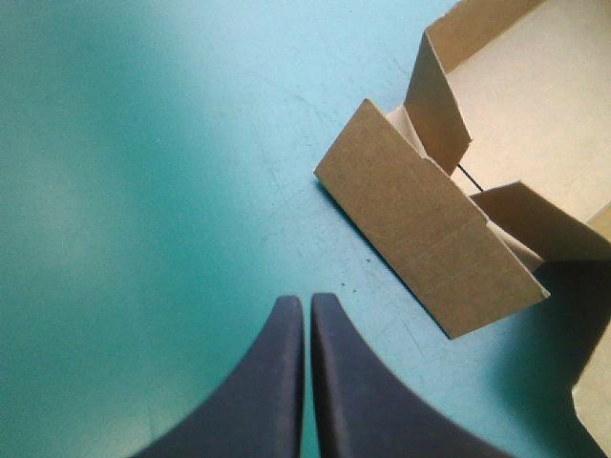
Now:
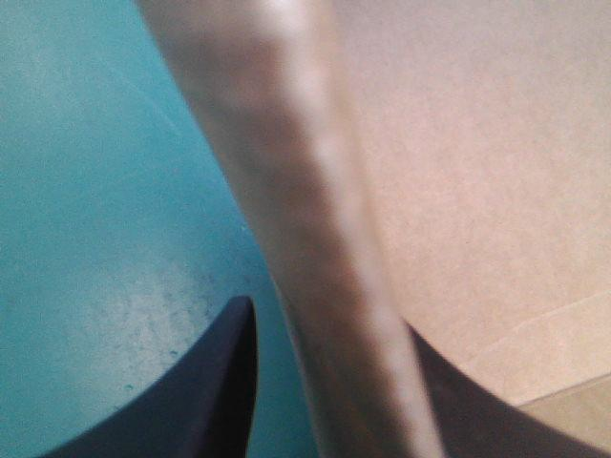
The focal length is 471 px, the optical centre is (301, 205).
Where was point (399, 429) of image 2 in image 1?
on the gripper
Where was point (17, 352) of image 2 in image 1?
[275, 270]
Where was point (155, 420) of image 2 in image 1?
on the gripper
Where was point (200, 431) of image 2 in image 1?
on the gripper
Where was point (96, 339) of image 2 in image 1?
[326, 258]
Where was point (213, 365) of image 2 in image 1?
on the gripper
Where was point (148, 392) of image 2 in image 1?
on the gripper
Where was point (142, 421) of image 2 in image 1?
on the gripper
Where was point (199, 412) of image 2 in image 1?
on the gripper
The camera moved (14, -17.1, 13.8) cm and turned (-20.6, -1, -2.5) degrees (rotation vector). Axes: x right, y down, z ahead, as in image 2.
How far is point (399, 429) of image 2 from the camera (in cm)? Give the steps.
Match in image 1: it moves with the camera, so can't triangulate
Depth ≈ 8.1 cm
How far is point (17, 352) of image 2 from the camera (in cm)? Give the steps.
Match in image 1: (275, 270)
Lens distortion: small
With the camera's turn undone = (275, 270) rotated by (20.6, 1, 2.5) degrees = (284, 98)
Parallax in x = 284 - 17 = 267 px
Pixels from centre = 284 - 301 = -17 px
Depth = (focal length × move right - pixels from centre × move ahead) / parallax = (471 × 14 - (-17) × 13.8) / 267 = (6594 - (-234.6)) / 267 = 6828.6 / 267 = 25.6 cm
